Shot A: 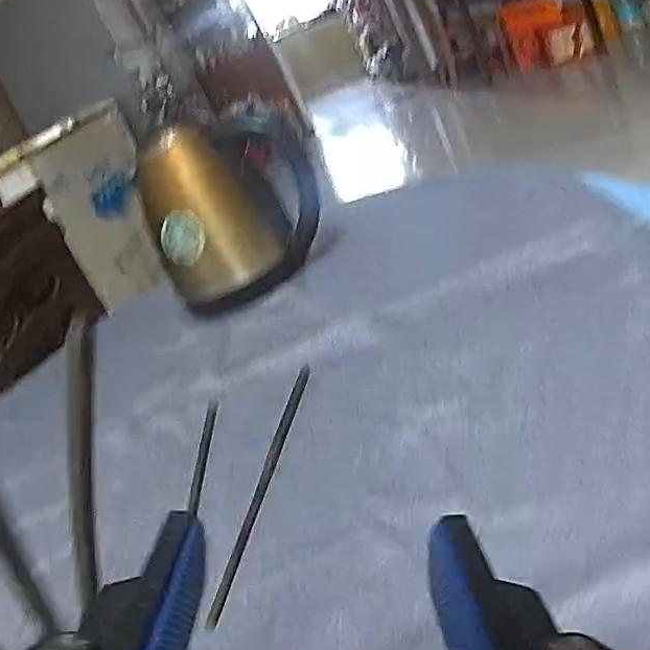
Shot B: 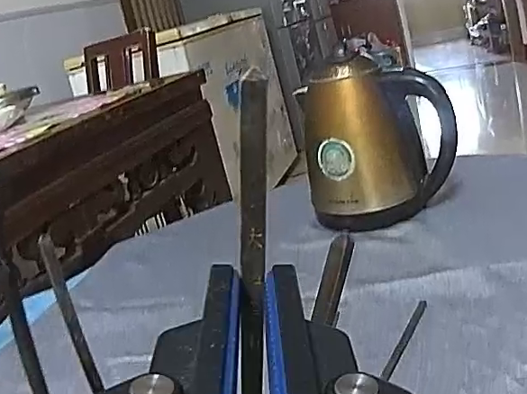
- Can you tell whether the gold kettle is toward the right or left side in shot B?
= right
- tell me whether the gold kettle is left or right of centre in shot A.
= left
